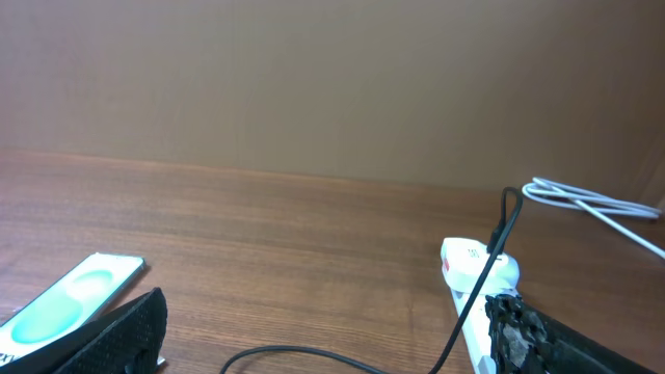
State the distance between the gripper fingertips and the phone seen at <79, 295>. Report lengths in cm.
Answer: I'd put it at 35 cm.
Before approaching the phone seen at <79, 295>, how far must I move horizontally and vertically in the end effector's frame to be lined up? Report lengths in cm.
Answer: Shift 25 cm left and 17 cm down.
